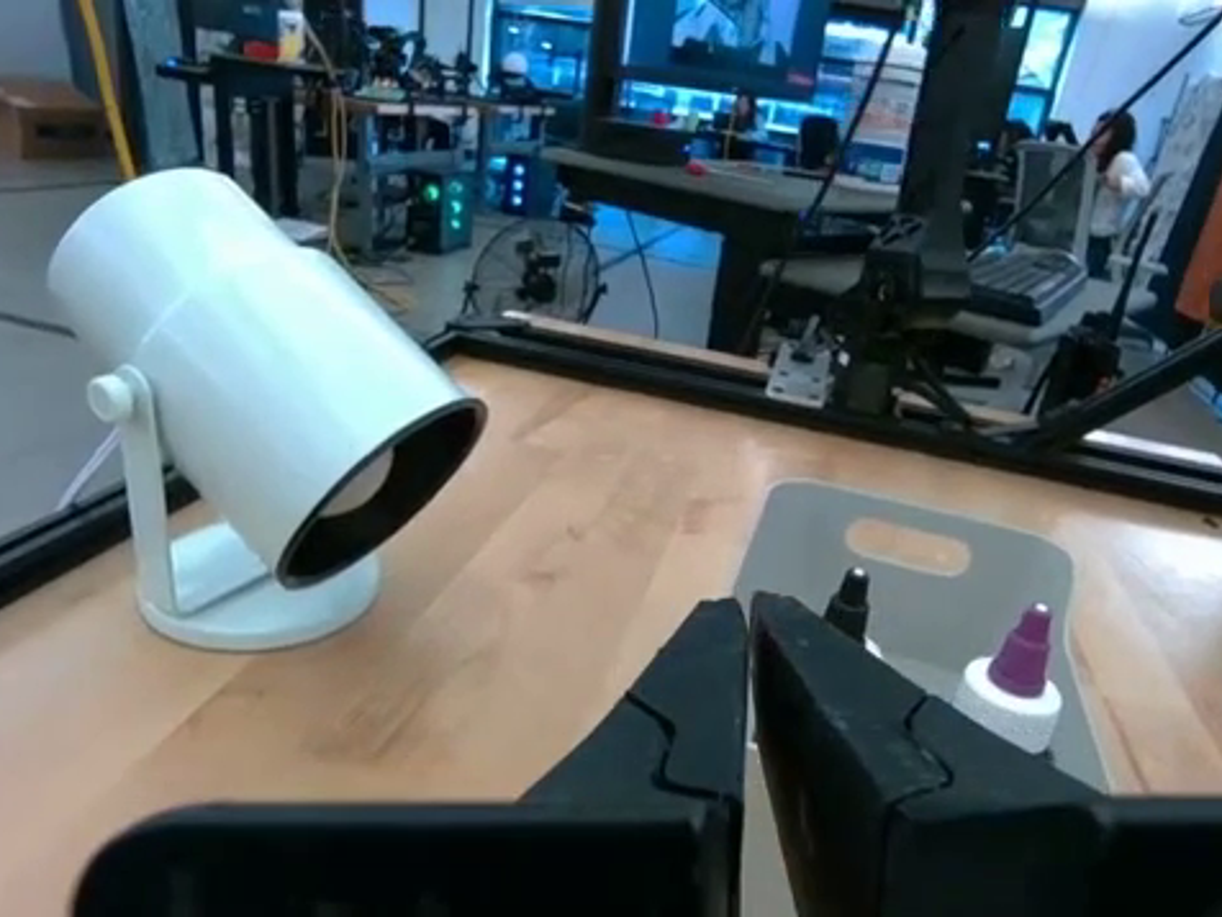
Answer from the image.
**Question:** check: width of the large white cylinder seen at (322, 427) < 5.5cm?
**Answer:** No.

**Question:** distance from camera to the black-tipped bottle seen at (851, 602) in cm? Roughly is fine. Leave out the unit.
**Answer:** 24

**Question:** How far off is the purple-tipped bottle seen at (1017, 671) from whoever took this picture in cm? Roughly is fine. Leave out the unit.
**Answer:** 24

